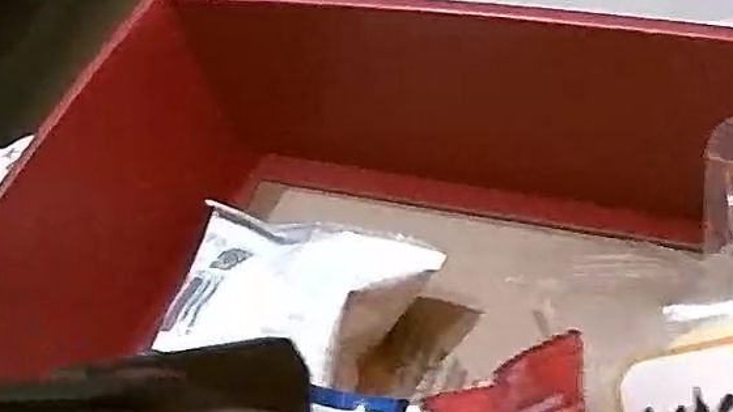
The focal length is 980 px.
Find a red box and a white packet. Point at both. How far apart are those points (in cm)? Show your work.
Red box: at (553, 118), depth ≈ 24.7 cm
White packet: at (327, 289), depth ≈ 23.4 cm
Difference across the image ≈ 7.0 cm
Depth difference = 24.7 − 23.4 = 1.3 cm
Distance = √(difference across the image² + depth difference²) = √(7.0² + 1.3²) = 7.1 cm
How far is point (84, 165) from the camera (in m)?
0.248
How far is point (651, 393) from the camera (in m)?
0.169
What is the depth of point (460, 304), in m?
0.261
